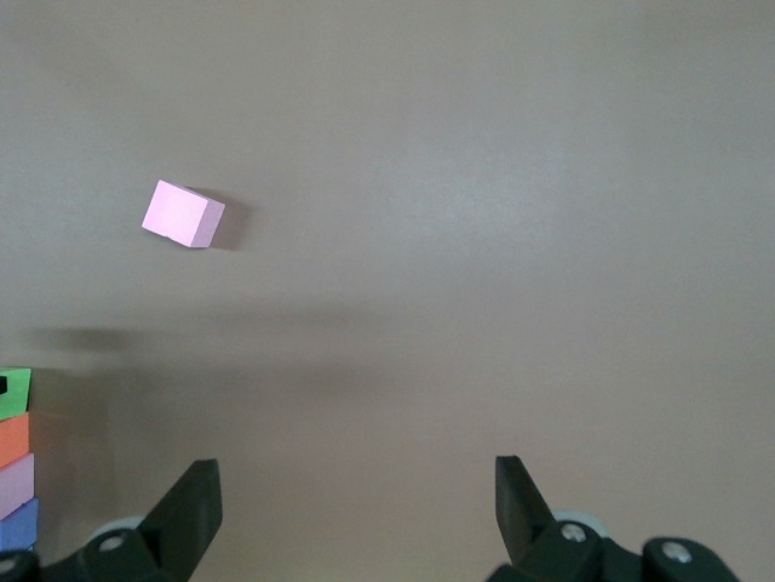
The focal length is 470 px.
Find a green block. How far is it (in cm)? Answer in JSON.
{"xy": [15, 378], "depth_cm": 60.0}
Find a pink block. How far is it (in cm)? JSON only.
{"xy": [182, 215], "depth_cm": 54.2}
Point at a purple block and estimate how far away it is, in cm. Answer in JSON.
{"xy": [26, 514], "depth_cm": 62.0}
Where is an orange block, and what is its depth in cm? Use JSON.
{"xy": [15, 429], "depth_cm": 60.6}
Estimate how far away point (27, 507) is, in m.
0.623
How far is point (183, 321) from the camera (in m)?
0.618
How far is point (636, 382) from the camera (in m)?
0.620
